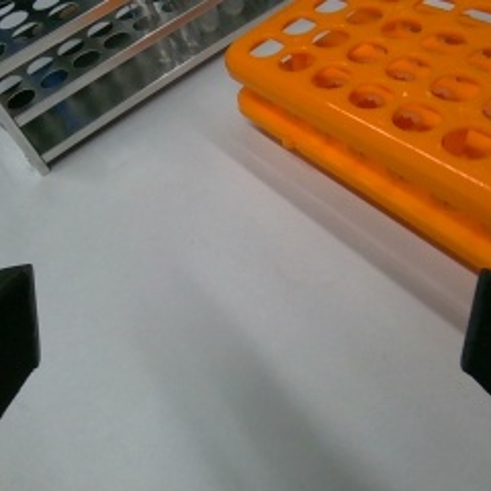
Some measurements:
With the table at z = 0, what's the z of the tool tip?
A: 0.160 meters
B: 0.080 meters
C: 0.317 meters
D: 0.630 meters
B

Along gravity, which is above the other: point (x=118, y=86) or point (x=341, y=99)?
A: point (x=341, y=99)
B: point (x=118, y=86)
A

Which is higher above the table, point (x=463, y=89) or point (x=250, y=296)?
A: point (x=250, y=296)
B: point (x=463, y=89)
B

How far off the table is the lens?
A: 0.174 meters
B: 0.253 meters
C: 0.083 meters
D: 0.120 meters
A

